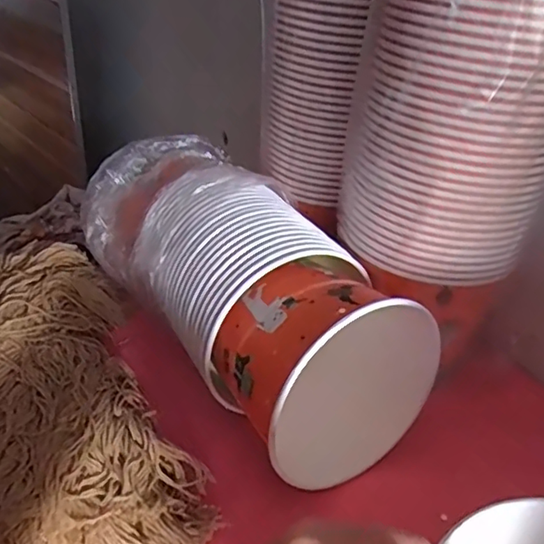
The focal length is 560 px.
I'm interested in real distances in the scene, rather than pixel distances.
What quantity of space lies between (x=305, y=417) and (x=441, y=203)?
21.5cm

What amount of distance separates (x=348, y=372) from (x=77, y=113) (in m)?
1.213

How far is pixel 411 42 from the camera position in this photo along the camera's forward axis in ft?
1.323

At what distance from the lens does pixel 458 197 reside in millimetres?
443

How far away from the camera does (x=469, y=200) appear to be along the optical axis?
0.444 metres

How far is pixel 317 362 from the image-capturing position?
1.604 feet

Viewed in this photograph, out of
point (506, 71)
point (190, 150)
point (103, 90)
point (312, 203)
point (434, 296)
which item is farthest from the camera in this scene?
point (103, 90)

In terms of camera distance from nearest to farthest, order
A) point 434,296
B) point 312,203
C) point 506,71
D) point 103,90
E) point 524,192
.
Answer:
point 506,71, point 524,192, point 434,296, point 312,203, point 103,90

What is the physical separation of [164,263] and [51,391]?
0.476 feet

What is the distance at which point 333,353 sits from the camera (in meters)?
0.488

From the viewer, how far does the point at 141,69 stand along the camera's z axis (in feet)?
4.106

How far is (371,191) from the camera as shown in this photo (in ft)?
1.558

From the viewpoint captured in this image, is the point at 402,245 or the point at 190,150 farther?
the point at 190,150

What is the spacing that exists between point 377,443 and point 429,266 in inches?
6.21

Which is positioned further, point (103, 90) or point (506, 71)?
point (103, 90)

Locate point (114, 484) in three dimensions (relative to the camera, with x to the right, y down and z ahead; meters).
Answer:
(-0.114, 0.154, 0.405)

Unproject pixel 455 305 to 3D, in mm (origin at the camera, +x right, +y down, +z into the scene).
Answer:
(175, 32, 536)

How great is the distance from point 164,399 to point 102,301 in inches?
5.24

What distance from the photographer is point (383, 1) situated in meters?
0.434

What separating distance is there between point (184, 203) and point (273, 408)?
23.3 centimetres

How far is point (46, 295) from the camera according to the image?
1.792ft

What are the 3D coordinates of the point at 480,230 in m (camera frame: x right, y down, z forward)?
(0.171, -0.034, 0.458)

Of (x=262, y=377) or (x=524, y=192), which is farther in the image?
(x=524, y=192)
